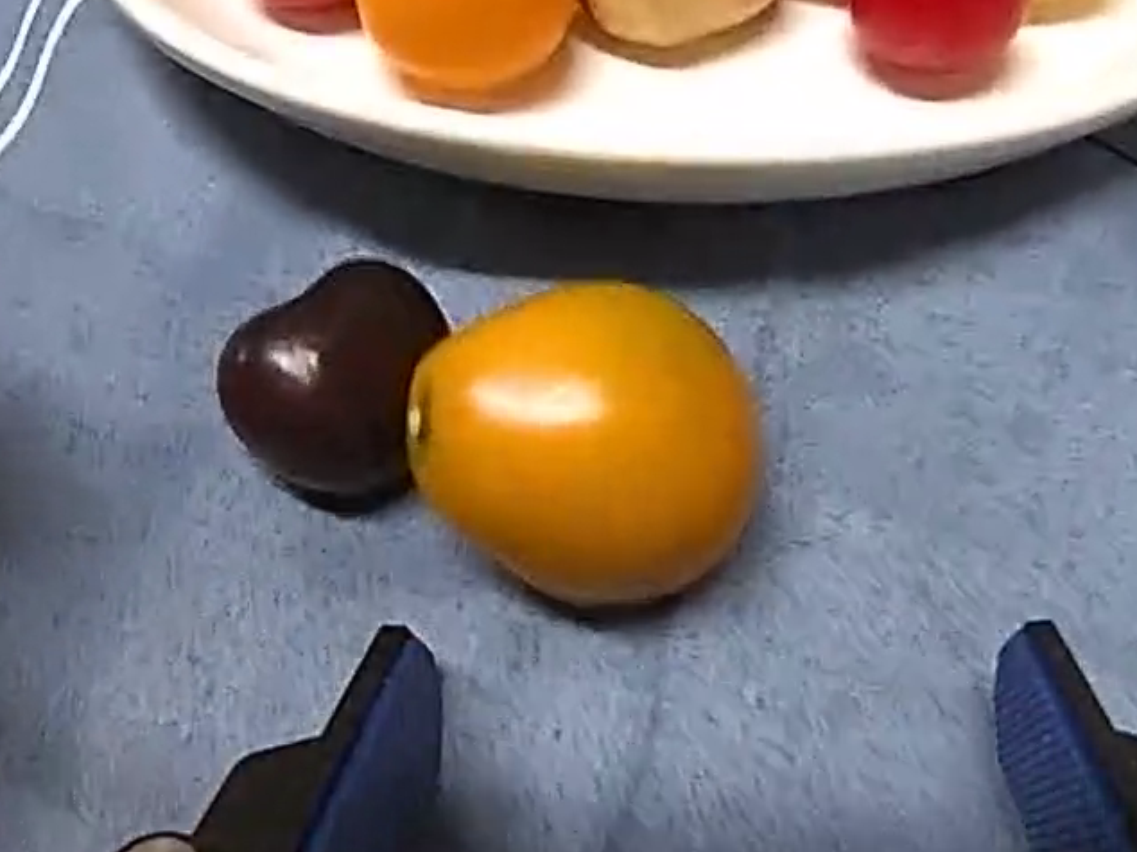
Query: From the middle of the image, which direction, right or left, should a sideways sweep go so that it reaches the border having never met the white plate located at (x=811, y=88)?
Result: Left
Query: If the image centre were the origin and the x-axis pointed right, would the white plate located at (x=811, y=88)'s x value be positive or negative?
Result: Positive
